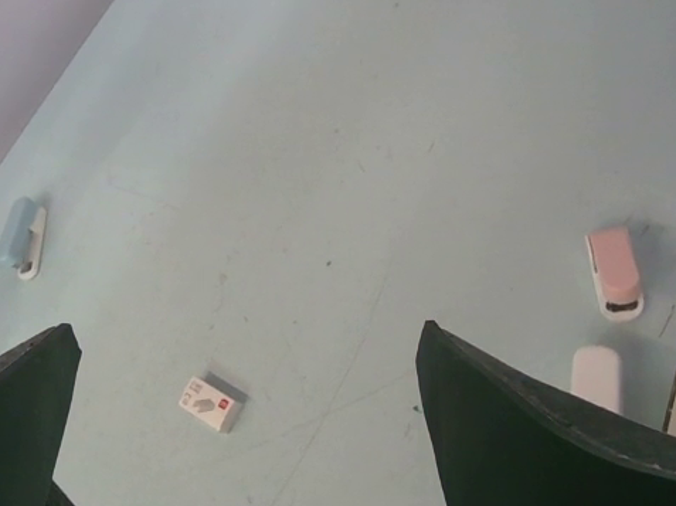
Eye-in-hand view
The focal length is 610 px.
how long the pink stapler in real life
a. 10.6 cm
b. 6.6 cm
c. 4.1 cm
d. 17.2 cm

b. 6.6 cm

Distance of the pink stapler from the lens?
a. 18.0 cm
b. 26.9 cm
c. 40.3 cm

c. 40.3 cm

